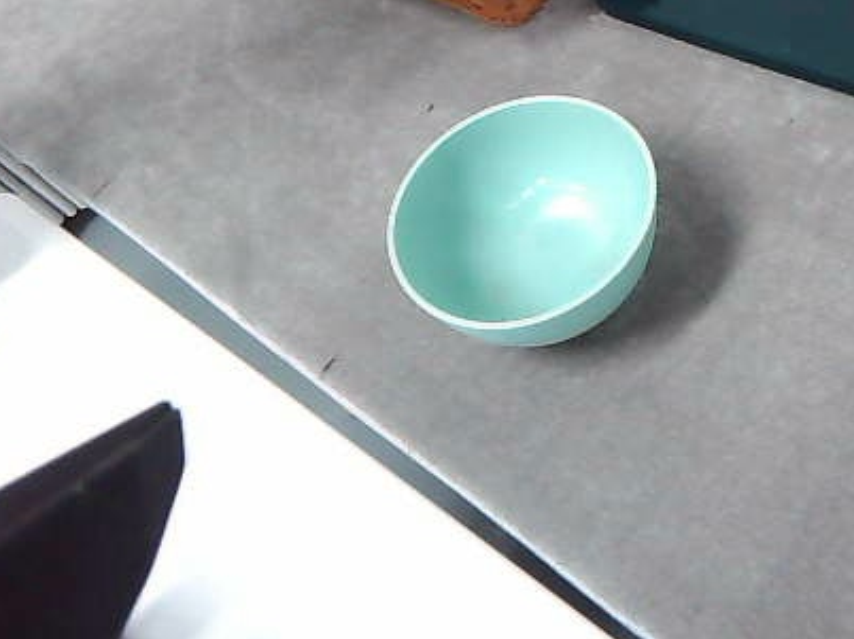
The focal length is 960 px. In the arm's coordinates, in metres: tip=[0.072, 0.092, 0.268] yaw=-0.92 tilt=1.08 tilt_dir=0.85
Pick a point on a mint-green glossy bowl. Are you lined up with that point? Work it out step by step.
Mint-green glossy bowl: pixel (525, 219)
Going straight down, the gripper lands: below the image
Gap right in the image ≈ -0.093 m
Gap up in the image ≈ 0.229 m
Image right, in the arm's axes = (cos(yaw), sin(yaw)) = (cos(-0.92), sin(-0.92)) = (0.606, -0.796)
Image up, in the arm's axes = (-sin(yaw), cos(yaw)) = (0.796, 0.606)
Move = gap right · image right + gap up · image up = -0.093 · (0.606, -0.796) + 0.229 · (0.796, 0.606) = (0.126, 0.213) m
Target = tip + move = (0.072, 0.092) + (0.126, 0.213) = (0.198, 0.305) m
Length of the move = √(0.126² + 0.213²) = 0.247 m
Lined up (within 0.02 m)? 0.247 ≥ 0.02, so no
